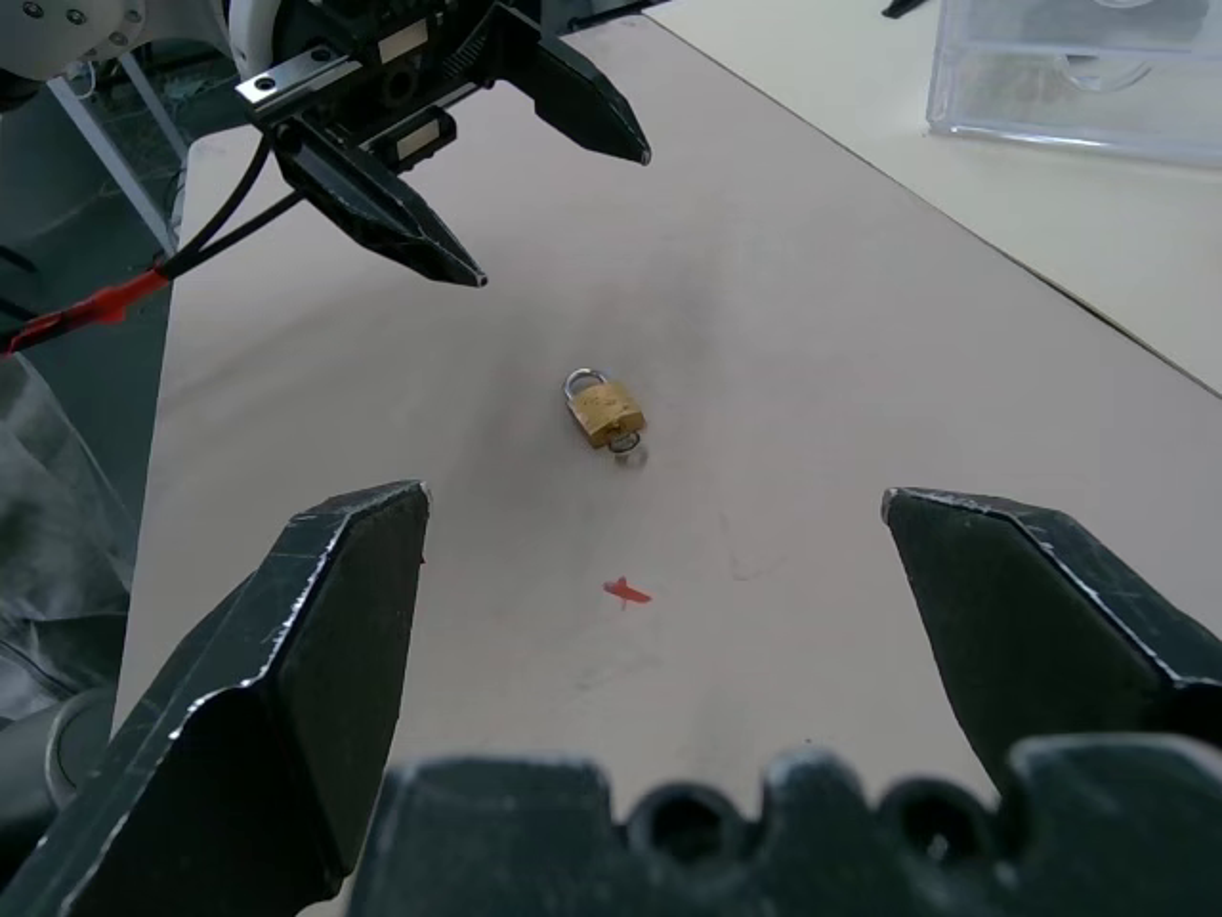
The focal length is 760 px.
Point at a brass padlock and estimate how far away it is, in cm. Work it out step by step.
Pixel: (608, 415)
Edges: (579, 426), (629, 394)
Size in pixels = √((629 - 579)² + (426 - 394)²) = 59 px
True size ≈ 2.2 cm
Distance = focal length × true size / size in pixels = 760 × 2.2 / 59 = 28.3 cm
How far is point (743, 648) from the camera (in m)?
0.217
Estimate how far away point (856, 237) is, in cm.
35.6
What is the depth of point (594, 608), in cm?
23.4
